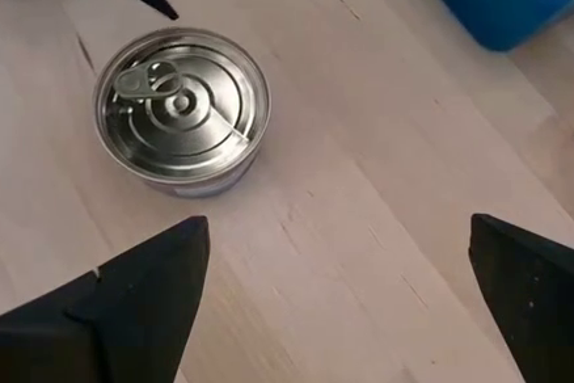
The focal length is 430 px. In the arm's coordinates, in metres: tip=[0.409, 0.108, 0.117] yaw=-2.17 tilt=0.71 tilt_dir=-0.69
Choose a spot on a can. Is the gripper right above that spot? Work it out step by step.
Can: at (181, 101)
Spot straight below the gripper: (303, 277)
Offset right in the image ≈ -0.065 m
Offset up in the image ≈ 0.081 m
Image right, in the arm's axes = (cos(yaw), sin(yaw)) = (cos(-2.17), sin(-2.17)) = (-0.564, -0.826)
Image up, in the arm's axes = (-sin(yaw), cos(yaw)) = (0.826, -0.564)
Move = offset right * image right + offset up * image up = -0.065 * (-0.564, -0.826) + 0.081 * (0.826, -0.564) = (0.104, 0.008) m
New position = tip + move = (0.409, 0.108) + (0.104, 0.008) = (0.513, 0.116) m
Length of the move = sqrt(0.104^2 + 0.008^2) = 0.104 m
Lined up (within 0.02 m)? 0.104 >= 0.02, so no
